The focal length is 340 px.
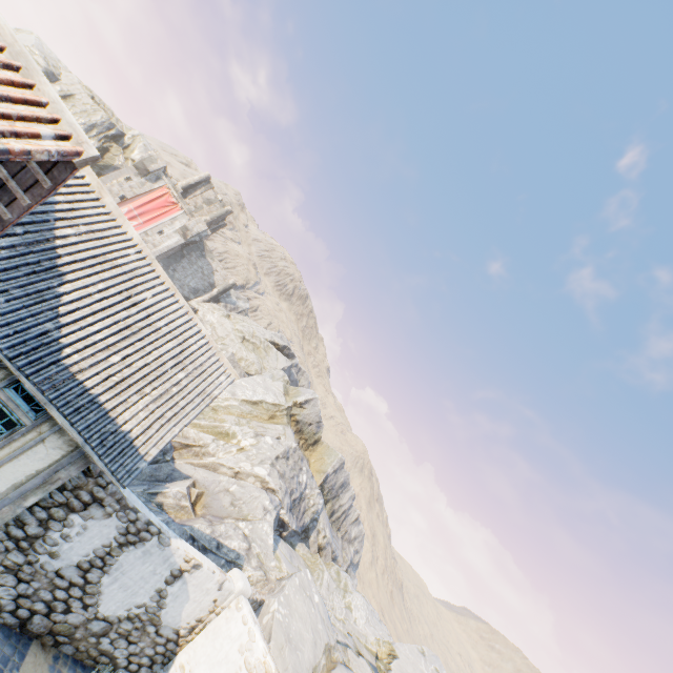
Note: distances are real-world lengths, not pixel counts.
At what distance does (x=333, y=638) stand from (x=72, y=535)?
10.8 meters

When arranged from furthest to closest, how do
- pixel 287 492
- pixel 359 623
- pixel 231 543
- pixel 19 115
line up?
1. pixel 287 492
2. pixel 359 623
3. pixel 231 543
4. pixel 19 115

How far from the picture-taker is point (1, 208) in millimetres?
4801

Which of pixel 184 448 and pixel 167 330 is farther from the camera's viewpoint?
pixel 184 448

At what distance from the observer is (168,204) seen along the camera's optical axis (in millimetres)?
36688

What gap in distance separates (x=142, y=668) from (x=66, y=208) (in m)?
11.3

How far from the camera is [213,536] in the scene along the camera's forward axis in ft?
44.4

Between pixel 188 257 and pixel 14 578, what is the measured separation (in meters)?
38.5

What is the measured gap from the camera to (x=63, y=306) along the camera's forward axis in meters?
6.77

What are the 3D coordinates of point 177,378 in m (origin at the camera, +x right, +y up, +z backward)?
(-3.88, -1.01, -8.20)

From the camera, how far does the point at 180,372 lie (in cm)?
834

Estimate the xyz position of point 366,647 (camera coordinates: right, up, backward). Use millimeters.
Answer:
(1461, -15150, -16406)

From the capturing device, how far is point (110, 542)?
7430 millimetres

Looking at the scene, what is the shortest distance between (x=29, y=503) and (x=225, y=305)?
3762cm

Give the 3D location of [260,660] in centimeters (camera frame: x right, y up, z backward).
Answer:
(-196, -833, -864)

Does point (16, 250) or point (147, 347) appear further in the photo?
point (147, 347)

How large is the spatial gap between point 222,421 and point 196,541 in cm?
1477

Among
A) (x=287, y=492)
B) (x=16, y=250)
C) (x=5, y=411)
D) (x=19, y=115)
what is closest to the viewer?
(x=19, y=115)

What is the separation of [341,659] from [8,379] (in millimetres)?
14069

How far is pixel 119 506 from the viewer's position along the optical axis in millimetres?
7336

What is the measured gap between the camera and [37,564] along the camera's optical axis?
22.1 feet

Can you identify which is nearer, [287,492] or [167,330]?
[167,330]

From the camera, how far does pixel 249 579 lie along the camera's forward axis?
42.0ft
